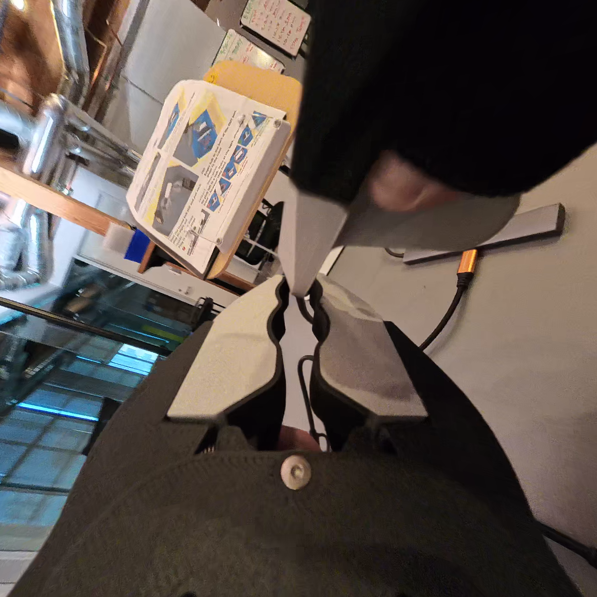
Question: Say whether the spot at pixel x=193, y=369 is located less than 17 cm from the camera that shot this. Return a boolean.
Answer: true

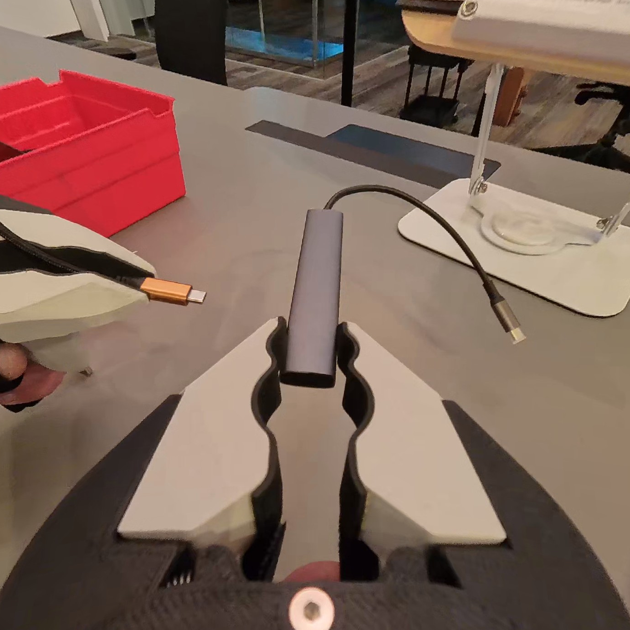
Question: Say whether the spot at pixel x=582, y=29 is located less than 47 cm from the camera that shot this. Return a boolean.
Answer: true

